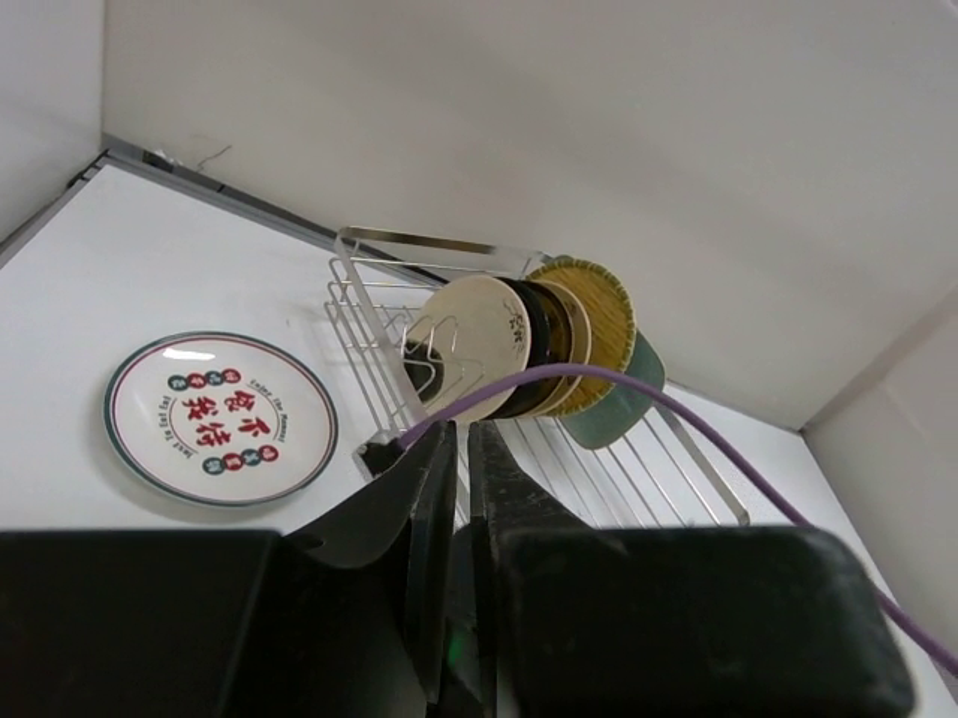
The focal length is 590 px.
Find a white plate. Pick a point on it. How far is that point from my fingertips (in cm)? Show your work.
Where the fingertips would meet: pixel (460, 430), depth ≈ 14.9 cm
White plate: pixel (214, 415), depth ≈ 47.8 cm
Forward = object depth − fingertip depth = 47.8 − 14.9 = 32.9 cm
Right of the fingertips ≈ -21.4 cm
Down from the fingertips ≈ 2.3 cm
Distance = √(forward² + right² + down²) = √(32.9² + (-21.4)² + 2.3²) = 39.3 cm
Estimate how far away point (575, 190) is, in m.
0.73
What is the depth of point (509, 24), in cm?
59.8
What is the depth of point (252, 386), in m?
0.51
